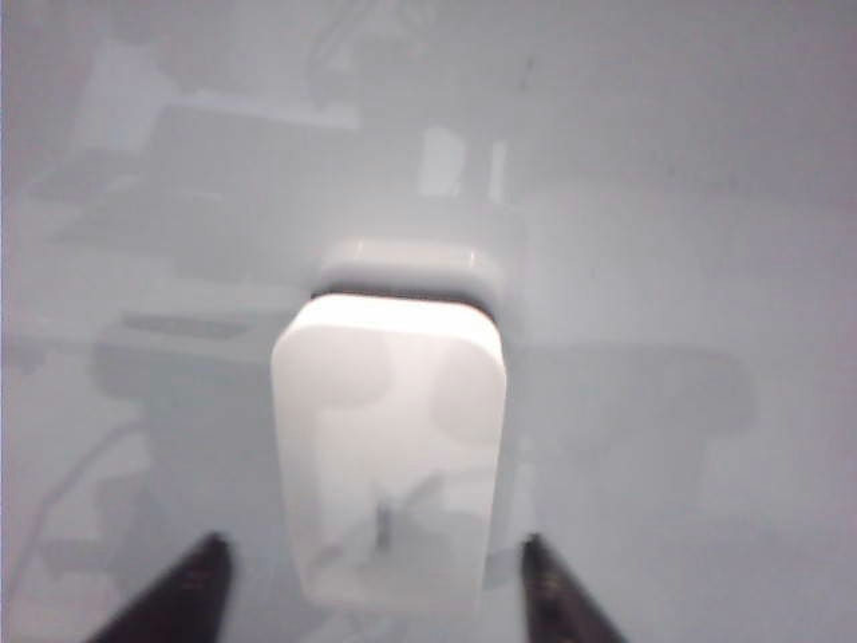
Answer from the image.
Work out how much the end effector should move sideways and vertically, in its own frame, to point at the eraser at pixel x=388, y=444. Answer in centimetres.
left: 0.5 centimetres, down: 3.0 centimetres
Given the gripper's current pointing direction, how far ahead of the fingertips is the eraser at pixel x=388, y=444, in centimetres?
5.7 centimetres
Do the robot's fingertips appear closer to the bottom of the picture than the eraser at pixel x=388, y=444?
yes
